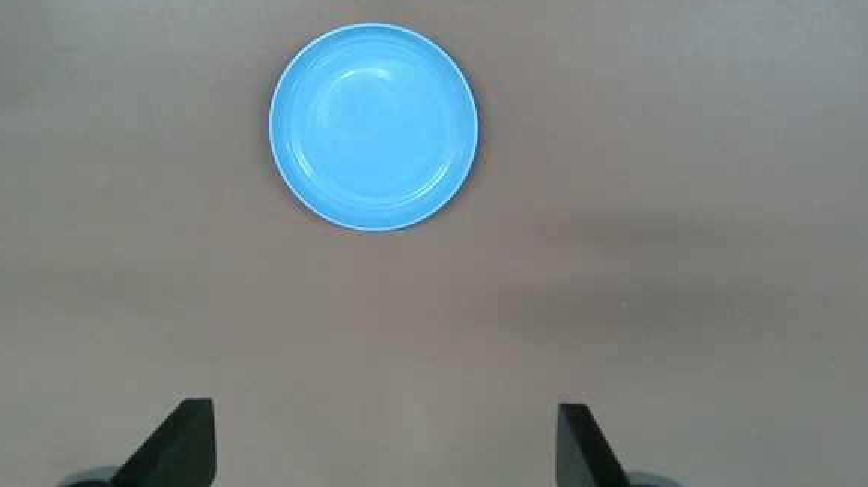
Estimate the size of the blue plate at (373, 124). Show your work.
True size ~ 20.0 cm
Edge pixels: (270, 127), (477, 127)
Size in pixels = 477 - 270 = 207 px
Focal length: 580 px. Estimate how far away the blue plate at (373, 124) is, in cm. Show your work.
Depth = focal length * true size / size in pixels = 580 * 20.0 / 207 = 56.0 cm
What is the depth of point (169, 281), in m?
0.605
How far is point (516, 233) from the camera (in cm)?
60.2
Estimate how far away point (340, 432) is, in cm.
63.9
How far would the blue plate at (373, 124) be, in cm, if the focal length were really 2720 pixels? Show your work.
Depth = focal length * true size / size in pixels = 2720 * 20.0 / 207 = 262.8 cm
